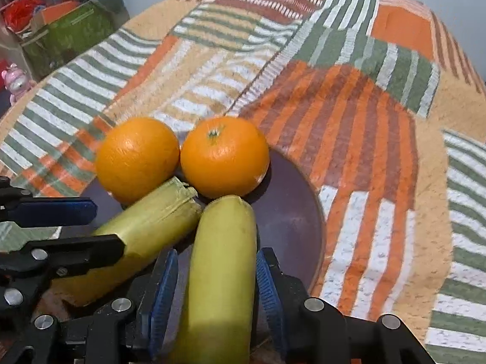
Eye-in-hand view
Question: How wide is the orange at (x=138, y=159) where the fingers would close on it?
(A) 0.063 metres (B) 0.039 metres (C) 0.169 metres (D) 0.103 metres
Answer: A

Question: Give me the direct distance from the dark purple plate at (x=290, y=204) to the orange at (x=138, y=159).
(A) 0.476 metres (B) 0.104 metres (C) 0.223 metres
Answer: B

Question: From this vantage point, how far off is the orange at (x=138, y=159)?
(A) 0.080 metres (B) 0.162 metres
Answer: B

